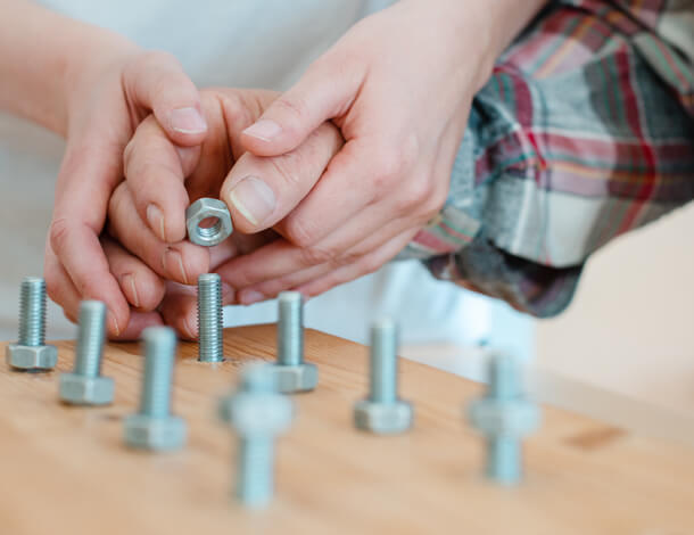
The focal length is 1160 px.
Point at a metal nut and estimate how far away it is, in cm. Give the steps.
Pixel: (155, 433)
Edge pixels: (124, 430), (184, 435)
Size in pixels = √((184 - 124)² + (435 - 430)²) = 60 px
Real size ≈ 1.8 cm
Distance = focal length × real size / size in pixels = 1160 × 1.8 / 60 = 34.8 cm
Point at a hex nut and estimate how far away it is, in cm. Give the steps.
Pixel: (257, 412)
Edge pixels: (220, 410), (292, 414)
Size in pixels = √((292 - 220)² + (414 - 410)²) = 72 px
Real size ≈ 1.9 cm
Distance = focal length × real size / size in pixels = 1160 × 1.9 / 72 = 30.6 cm
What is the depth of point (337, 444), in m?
0.347
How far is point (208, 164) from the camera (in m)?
0.591
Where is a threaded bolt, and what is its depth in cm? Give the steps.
Pixel: (209, 318)
Edge pixels: (209, 273), (211, 361)
Size in pixels = √((211 - 209)² + (361 - 273)²) = 88 px
Real size ≈ 3.5 cm
Distance = focal length × real size / size in pixels = 1160 × 3.5 / 88 = 46.1 cm
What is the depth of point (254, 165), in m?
0.508
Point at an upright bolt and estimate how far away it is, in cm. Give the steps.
Pixel: (256, 431)
Edge pixels: (254, 507), (257, 364)
Size in pixels = √((257 - 254)² + (507 - 364)²) = 143 px
Real size ≈ 3.8 cm
Distance = focal length × real size / size in pixels = 1160 × 3.8 / 143 = 30.8 cm
